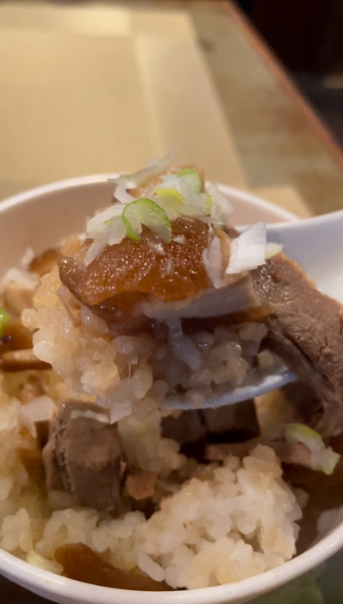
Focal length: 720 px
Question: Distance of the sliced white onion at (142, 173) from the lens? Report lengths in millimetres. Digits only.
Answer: 229

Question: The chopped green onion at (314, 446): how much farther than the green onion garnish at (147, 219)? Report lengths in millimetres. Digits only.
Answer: 30

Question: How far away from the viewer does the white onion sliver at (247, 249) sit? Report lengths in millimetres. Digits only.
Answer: 196

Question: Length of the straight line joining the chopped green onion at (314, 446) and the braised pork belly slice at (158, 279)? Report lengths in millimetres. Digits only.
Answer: 77

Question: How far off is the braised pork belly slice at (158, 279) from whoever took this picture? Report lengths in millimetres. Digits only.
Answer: 184

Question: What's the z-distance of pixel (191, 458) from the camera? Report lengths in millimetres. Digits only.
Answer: 231

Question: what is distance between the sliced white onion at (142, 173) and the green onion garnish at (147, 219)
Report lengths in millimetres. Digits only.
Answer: 44

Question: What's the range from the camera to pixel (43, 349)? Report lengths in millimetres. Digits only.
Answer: 200

